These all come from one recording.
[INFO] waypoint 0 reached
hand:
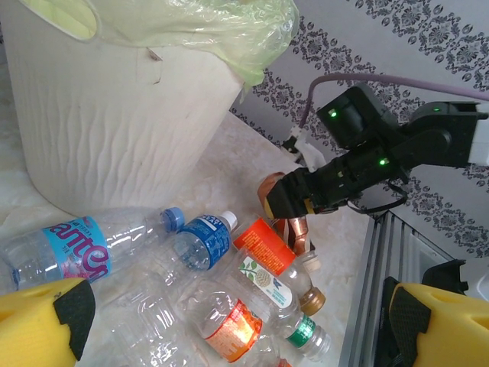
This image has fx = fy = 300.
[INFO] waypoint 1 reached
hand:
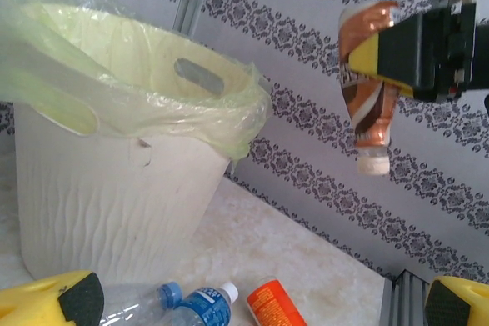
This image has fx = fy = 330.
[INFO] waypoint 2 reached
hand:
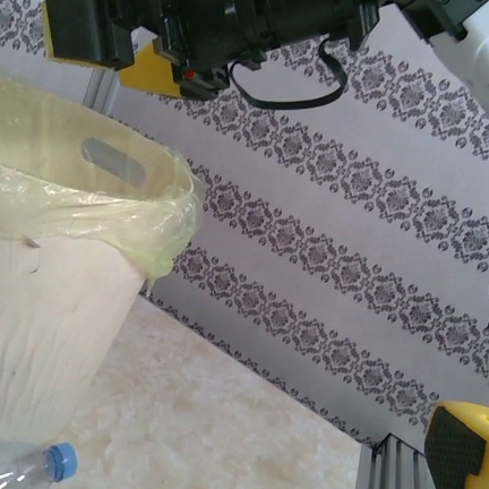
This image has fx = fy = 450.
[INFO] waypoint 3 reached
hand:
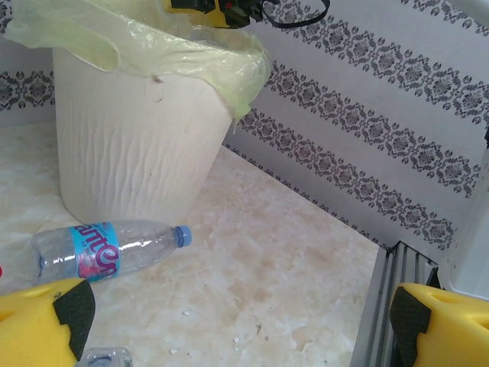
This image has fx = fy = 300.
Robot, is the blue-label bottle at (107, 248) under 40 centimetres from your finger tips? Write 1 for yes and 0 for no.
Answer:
1
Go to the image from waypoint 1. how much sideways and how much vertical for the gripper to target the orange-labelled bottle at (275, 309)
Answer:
right by 1.6 centimetres / down by 28.6 centimetres
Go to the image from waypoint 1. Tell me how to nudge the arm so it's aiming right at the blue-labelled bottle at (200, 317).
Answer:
left by 7.3 centimetres / down by 25.1 centimetres
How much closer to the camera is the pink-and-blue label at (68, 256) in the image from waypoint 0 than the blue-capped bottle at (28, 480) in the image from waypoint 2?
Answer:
10.8 centimetres
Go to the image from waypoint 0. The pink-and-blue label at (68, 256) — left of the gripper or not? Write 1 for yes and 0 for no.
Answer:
1
